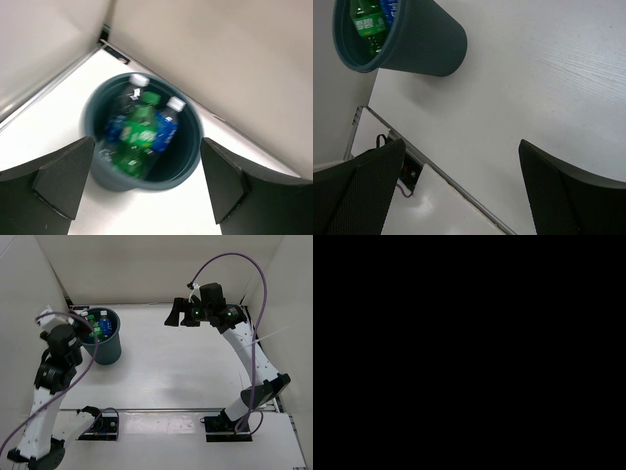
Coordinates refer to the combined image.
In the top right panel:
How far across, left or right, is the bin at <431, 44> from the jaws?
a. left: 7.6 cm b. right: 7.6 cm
a
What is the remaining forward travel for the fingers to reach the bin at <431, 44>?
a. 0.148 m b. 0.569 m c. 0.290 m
c
